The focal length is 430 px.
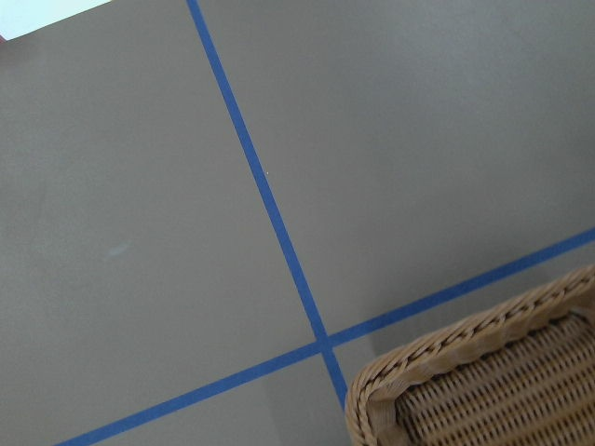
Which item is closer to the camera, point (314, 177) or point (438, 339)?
point (438, 339)

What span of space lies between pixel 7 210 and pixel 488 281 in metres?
0.443

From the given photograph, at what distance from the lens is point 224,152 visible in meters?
0.410

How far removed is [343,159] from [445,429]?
0.780 ft

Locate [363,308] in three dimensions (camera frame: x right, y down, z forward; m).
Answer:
(0.056, 0.073, 0.366)

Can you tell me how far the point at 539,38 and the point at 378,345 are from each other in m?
0.331

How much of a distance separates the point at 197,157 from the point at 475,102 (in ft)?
0.872

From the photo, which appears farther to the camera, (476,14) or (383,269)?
(476,14)

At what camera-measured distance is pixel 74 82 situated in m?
0.439

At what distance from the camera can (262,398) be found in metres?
0.354

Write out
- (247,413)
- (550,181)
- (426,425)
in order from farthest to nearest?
(550,181) → (247,413) → (426,425)

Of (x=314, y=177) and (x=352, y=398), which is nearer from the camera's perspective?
(x=352, y=398)

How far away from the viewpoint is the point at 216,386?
1.178 feet

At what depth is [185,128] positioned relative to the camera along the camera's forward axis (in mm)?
418

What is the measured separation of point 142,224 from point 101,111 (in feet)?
0.421

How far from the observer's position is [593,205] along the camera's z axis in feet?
1.228

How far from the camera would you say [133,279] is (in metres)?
0.386

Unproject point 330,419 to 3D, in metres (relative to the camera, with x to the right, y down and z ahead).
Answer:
(0.026, 0.158, 0.347)

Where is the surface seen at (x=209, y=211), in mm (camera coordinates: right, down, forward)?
(-81, -10, 396)

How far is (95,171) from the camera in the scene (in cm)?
41.4

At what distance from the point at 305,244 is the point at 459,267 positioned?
133 millimetres

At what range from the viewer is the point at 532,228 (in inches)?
14.68

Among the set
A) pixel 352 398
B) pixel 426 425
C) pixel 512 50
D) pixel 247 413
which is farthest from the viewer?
pixel 512 50
